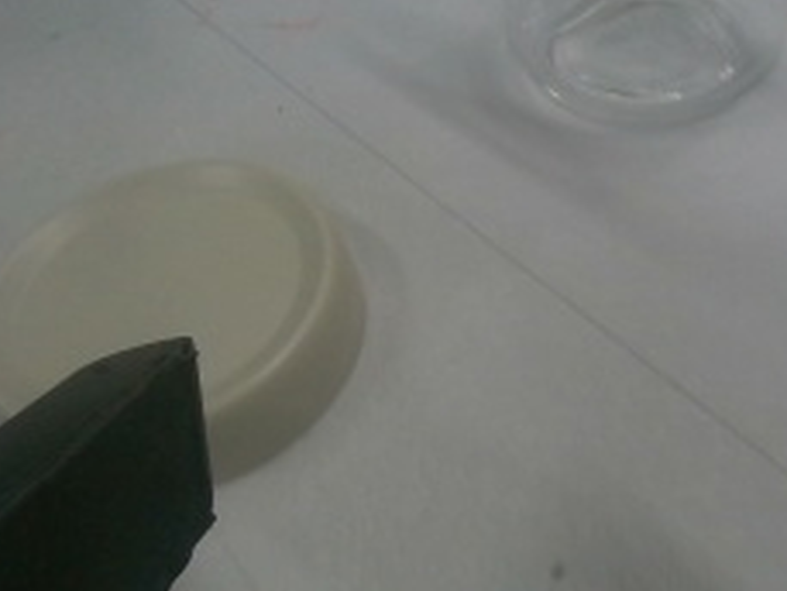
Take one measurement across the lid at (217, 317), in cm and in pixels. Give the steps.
True span ≈ 8.5 cm
Endpoints: (10, 258), (357, 357)
Apparent span = √((357 - 10)² + (357 - 258)²) = 361 px
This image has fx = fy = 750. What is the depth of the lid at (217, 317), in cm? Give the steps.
Depth = focal length · true span / apparent span = 750 · 8.5 / 361 = 17.7 cm
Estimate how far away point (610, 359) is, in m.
0.172
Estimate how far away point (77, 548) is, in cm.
6.5
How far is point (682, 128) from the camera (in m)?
0.216
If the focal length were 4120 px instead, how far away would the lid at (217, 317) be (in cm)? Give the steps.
Depth = focal length · true span / apparent span = 4120 · 8.5 / 361 = 97.0 cm
